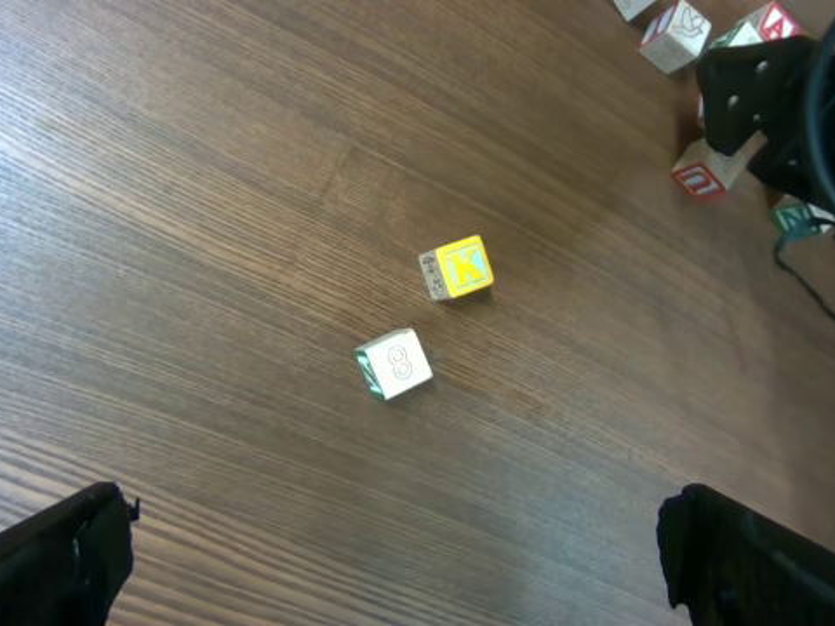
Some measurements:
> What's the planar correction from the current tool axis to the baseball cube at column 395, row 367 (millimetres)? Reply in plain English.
The gripper should go 5mm to the left and 88mm down.
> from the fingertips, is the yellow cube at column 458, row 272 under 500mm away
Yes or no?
yes
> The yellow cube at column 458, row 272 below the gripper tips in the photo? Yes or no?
No.
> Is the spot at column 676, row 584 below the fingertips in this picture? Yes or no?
Yes.
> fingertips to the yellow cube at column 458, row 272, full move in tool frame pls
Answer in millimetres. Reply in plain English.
In the end effector's own frame, reaching the yellow cube at column 458, row 272 takes a move of 30mm to the right, 48mm down and 228mm forward.
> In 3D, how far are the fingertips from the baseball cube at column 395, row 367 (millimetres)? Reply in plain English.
Estimated at 211mm.
